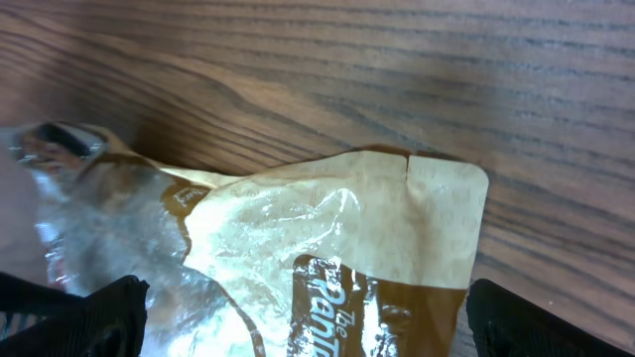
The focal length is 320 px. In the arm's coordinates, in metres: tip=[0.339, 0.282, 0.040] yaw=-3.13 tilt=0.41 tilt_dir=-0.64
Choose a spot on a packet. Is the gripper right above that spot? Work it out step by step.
Packet: at (303, 259)
Spot straight below the gripper: (342, 253)
Error right in the image ~ -0.016 m
Error up in the image ~ -0.005 m
Image right, in the arm's axes = (cos(yaw), sin(yaw)) = (cos(-3.13), sin(-3.13)) = (-1.000, -0.012)
Image up, in the arm's axes = (-sin(yaw), cos(yaw)) = (0.012, -1.000)
Move = error right * image right + error up * image up = -0.016 * (-1.000, -0.012) + (-0.005) * (0.012, -1.000) = (0.016, 0.005) m
New position = tip + move = (0.339, 0.282) + (0.016, 0.005) = (0.355, 0.287) m
Distance to move = sqrt(0.016**2 + 0.005**2) = 0.017 m
Lined up (within 0.02 m)? 0.017 < 0.02, so yes
